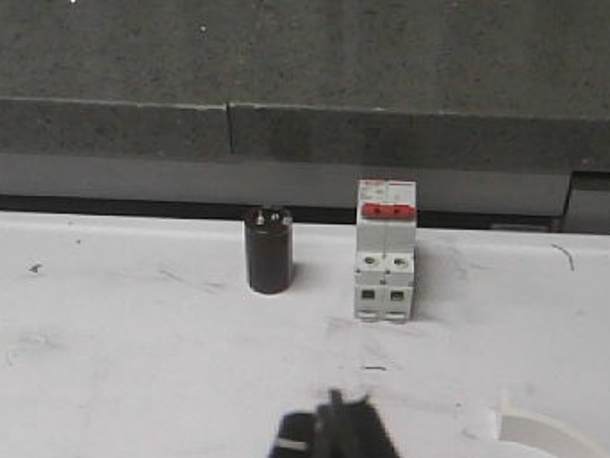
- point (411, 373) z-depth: 508 mm.
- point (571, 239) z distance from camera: 603 mm.
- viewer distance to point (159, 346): 527 mm.
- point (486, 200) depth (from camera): 607 mm.
